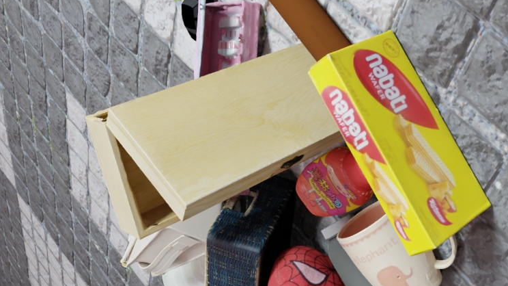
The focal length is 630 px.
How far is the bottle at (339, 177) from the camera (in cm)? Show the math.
Endpoints: (302, 202), (361, 169)
Actual size ≈ 7.6 cm
Apparent size = √((361 − 302)² + (202 − 169)²) = 68 px
Depth = focal length × actual size ÷ apparent size = 630 × 7.6 ÷ 68 = 70.4 cm
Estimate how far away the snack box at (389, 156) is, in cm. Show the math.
Endpoints: (346, 46), (451, 236)
Actual size ≈ 20.6 cm
Apparent size = √((451 − 346)² + (236 − 46)²) = 217 px
Depth = focal length × actual size ÷ apparent size = 630 × 20.6 ÷ 217 = 59.8 cm
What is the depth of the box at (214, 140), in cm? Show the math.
Endpoints: (105, 184), (327, 109)
Actual size ≈ 24.2 cm
Apparent size = √((327 − 105)² + (184 − 109)²) = 234 px
Depth = focal length × actual size ÷ apparent size = 630 × 24.2 ÷ 234 = 65.2 cm
